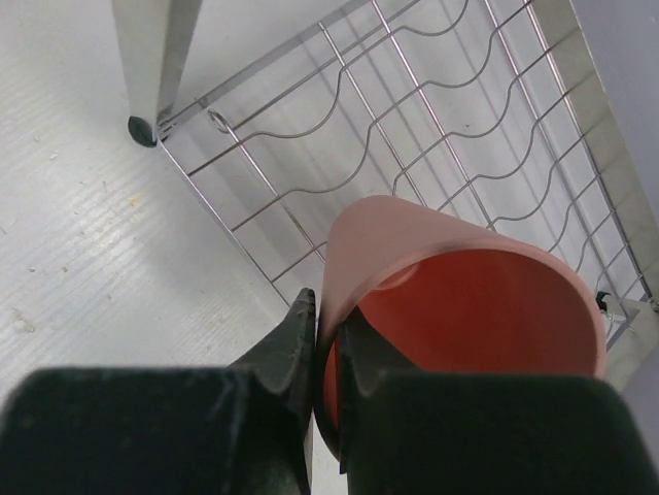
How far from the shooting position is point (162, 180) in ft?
0.835

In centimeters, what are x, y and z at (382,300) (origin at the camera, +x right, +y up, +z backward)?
(2.9, -2.9, -22.9)

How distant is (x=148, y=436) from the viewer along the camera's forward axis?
3.1cm

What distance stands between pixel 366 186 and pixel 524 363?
19.1 cm

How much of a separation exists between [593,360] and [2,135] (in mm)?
298

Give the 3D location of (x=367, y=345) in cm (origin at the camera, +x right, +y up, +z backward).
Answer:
(0.8, -2.2, -9.2)

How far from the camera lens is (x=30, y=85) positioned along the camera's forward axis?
0.224 m

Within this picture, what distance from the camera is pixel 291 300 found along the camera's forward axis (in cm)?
29.5

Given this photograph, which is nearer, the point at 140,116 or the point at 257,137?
the point at 140,116

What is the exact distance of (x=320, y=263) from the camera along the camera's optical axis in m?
0.300

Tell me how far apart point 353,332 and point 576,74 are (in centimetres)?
31.9

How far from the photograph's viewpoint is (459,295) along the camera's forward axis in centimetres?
19.1

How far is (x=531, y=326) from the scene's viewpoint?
147mm

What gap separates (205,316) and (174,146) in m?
0.113

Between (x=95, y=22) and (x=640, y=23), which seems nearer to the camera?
(x=95, y=22)

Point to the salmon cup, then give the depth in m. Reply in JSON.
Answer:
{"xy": [463, 273], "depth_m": 0.191}

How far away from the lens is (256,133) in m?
0.274

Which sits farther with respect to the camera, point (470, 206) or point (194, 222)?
point (470, 206)
